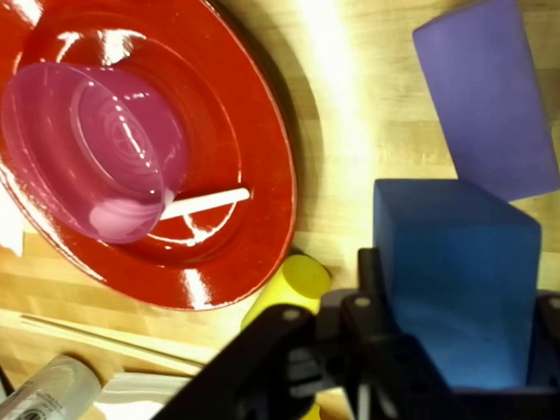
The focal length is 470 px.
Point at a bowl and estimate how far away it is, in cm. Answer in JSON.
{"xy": [92, 143], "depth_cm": 33.4}
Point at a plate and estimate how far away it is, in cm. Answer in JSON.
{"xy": [266, 159], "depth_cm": 28.5}
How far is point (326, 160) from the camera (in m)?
0.292
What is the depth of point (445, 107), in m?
0.179
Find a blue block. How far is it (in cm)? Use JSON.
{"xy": [463, 299], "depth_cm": 12.2}
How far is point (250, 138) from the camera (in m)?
0.288
